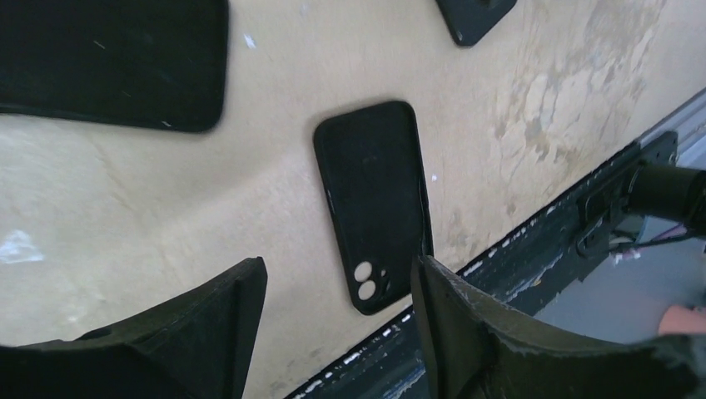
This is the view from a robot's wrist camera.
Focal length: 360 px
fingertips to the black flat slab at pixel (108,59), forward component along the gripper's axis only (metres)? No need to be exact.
0.08 metres
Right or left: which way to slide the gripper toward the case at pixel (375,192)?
Right
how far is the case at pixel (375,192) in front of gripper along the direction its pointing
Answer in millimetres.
96 millimetres
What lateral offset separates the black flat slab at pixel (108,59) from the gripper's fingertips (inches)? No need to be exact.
Left 4 inches
